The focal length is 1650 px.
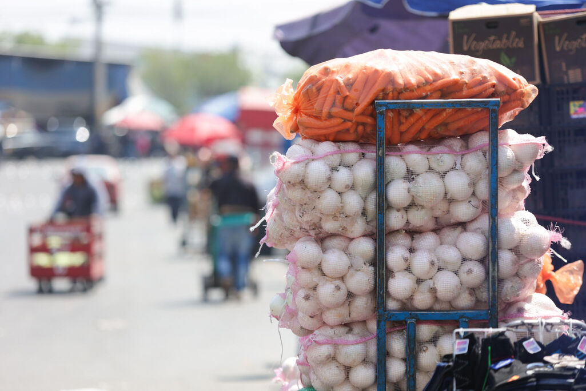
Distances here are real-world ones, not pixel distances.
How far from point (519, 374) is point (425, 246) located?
1214mm

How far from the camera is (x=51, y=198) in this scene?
61.9 metres

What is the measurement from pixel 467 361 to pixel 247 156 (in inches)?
1736

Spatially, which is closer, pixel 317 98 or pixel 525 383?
pixel 525 383

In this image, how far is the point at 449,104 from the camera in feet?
23.9

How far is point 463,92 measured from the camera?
7.66 metres

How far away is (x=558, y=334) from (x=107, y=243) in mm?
31464

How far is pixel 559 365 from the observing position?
682cm

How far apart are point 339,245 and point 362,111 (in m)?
0.66

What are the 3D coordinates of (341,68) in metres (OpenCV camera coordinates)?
(0.23, -0.59, 7.68)

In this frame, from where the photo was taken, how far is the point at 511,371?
6650 mm

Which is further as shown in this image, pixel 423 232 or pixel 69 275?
pixel 69 275

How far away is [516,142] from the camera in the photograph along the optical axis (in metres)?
7.71

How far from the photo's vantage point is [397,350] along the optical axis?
758 centimetres

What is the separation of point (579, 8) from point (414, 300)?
354 centimetres

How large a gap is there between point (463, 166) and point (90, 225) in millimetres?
18815

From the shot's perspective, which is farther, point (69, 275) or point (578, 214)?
point (69, 275)

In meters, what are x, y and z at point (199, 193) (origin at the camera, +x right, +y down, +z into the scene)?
(-2.17, -0.05, 38.08)

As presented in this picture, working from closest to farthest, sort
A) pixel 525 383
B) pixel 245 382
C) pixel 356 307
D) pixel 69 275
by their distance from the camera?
pixel 525 383 → pixel 356 307 → pixel 245 382 → pixel 69 275

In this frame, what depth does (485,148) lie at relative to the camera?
25.1ft

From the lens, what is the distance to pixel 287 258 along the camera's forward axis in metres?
7.84

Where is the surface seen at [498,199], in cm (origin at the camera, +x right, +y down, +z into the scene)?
(97, 2, 775)

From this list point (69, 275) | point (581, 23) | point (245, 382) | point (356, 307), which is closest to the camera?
point (356, 307)
